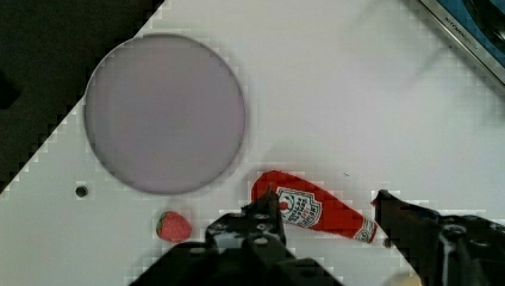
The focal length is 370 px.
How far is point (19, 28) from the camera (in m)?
1.393
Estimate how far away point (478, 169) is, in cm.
59.8
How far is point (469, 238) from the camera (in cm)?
11.6
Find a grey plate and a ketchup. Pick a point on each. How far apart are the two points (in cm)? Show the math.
Grey plate: pixel (164, 113), depth ≈ 55.2 cm
Ketchup: pixel (312, 210), depth ≈ 54.1 cm
Difference across the image ≈ 26.2 cm
Depth difference = 55.2 - 54.1 = 1.1 cm
Distance = sqrt(difference across the image^2 + depth difference^2) = sqrt(26.2^2 + 1.1^2) = 26.2 cm
